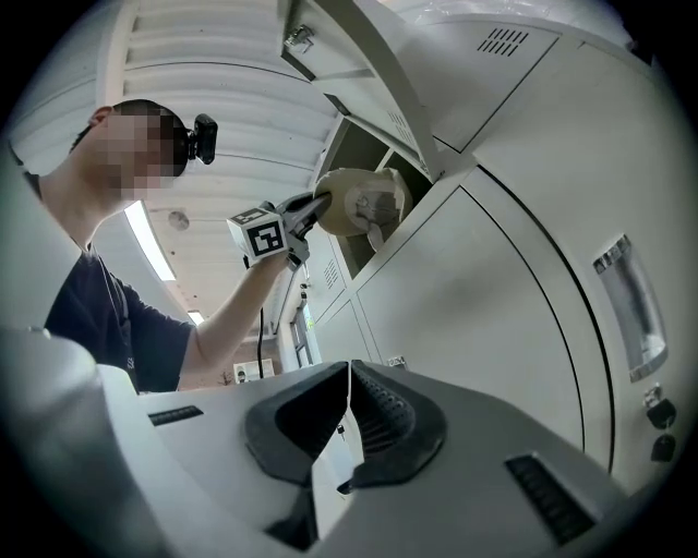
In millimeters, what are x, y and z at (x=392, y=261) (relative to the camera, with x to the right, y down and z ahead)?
(69, -29, 260)

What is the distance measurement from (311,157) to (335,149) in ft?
3.81

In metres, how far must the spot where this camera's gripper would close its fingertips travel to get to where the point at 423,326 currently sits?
0.15

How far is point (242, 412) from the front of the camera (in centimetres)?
4.6

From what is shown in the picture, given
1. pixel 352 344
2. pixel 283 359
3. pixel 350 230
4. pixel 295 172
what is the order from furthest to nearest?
pixel 283 359
pixel 295 172
pixel 350 230
pixel 352 344

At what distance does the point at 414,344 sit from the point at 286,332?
3.89m

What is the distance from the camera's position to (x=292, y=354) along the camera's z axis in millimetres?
3429

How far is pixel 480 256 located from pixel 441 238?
54 mm

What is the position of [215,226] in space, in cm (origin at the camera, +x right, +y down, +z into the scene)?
(-149.1, -59.3, 149.7)

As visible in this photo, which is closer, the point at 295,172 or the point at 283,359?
the point at 295,172

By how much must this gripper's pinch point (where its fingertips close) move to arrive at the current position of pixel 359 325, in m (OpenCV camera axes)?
(0.028, 0.044, 0.234)

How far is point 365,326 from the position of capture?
321 millimetres

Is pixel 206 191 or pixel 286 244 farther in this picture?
pixel 206 191

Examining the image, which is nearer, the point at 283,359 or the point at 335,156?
the point at 335,156

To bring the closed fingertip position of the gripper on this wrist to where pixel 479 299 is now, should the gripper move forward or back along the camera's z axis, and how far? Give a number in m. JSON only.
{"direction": "forward", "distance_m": 0.044}

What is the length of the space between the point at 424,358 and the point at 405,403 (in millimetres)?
182

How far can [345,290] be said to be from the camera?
388 millimetres

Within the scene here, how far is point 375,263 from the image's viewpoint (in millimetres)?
295

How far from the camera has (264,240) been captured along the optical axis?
9.71 inches

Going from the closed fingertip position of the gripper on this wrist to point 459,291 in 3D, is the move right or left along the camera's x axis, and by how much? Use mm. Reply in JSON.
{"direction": "right", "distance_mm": 134}

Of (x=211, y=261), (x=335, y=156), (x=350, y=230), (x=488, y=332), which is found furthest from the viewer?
(x=211, y=261)

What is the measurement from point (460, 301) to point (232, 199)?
1.95 m

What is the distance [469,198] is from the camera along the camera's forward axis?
154mm

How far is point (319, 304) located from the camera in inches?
20.67

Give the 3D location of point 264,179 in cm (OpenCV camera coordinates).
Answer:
(-80.7, -95.3, 133.0)

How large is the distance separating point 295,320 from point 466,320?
3853mm

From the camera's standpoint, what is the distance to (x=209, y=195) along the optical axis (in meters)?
1.21
